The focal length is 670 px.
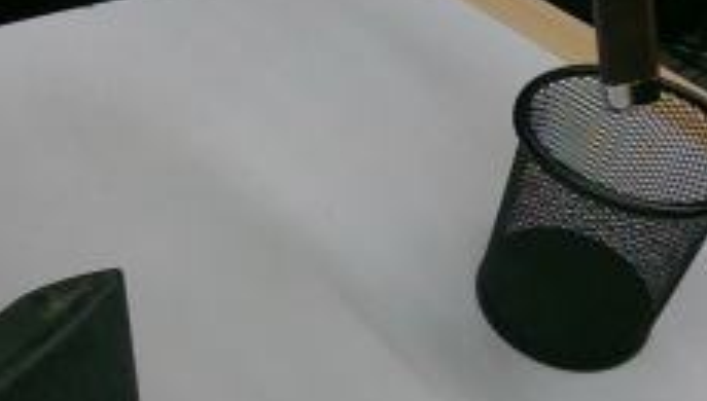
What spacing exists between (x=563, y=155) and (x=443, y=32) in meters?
0.23

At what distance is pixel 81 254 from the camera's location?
0.31m

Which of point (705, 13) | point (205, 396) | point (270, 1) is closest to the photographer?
point (205, 396)

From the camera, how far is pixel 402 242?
32.9 cm

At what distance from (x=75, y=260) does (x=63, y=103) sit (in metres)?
0.12

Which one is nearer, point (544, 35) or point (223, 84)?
point (223, 84)

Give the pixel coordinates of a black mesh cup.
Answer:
(612, 226)

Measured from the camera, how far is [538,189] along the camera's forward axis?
0.24 metres

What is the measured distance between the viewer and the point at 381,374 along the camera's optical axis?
0.894 feet

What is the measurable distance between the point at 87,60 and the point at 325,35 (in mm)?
151

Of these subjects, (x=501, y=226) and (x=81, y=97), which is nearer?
(x=501, y=226)

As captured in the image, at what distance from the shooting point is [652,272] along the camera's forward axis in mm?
238

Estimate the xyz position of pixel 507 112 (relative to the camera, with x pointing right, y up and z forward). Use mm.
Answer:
(97, 54, 417)

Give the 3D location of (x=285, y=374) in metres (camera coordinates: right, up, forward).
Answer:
(-0.027, -0.071, 0.271)

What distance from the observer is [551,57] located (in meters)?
0.47

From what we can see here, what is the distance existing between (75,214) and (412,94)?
0.21 metres

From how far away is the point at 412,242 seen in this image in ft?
1.08

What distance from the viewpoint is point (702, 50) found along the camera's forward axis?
1.74 m
